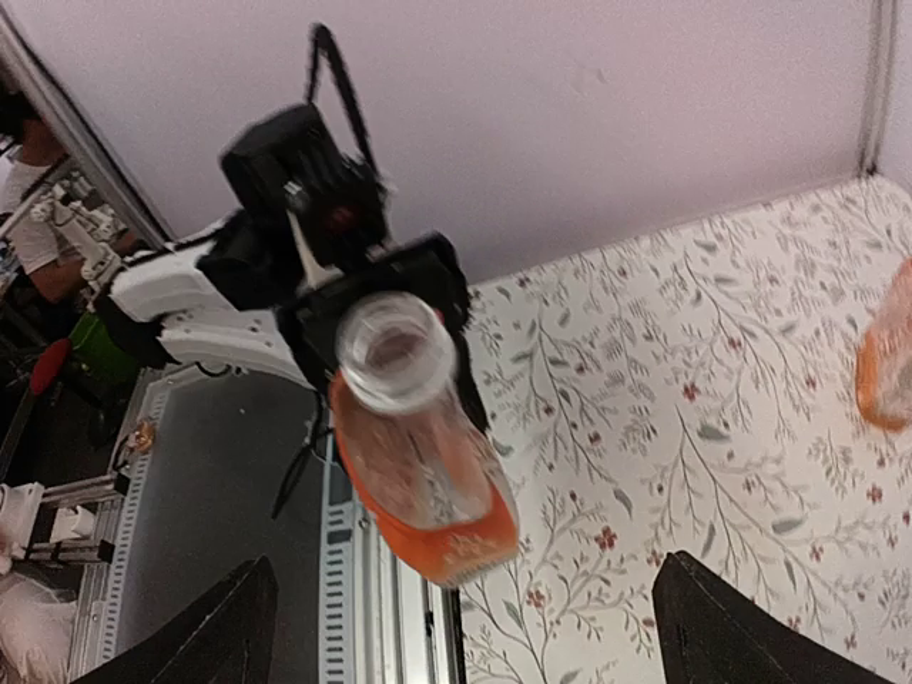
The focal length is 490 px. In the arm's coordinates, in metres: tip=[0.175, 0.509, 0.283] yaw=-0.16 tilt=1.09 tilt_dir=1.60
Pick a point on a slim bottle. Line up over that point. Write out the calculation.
Slim bottle: pixel (425, 470)
Where the gripper would land: (596, 616)
Offset right in the picture ≈ -0.023 m
Offset up in the picture ≈ 0.041 m
Picture right, in the arm's axes = (cos(yaw), sin(yaw)) = (cos(-0.16), sin(-0.16)) = (0.987, -0.159)
Picture up, in the arm's axes = (-sin(yaw), cos(yaw)) = (0.159, 0.987)
Move = offset right × picture right + offset up × picture up = -0.023 × (0.987, -0.159) + 0.041 × (0.159, 0.987) = (-0.016, 0.044) m
Target = tip + move = (0.175, 0.509) + (-0.016, 0.044) = (0.159, 0.553) m
Distance to move = √((-0.016)² + 0.044²) = 0.047 m
Lined up before moving (within 0.02 m)? 0.047 ≥ 0.02, so no
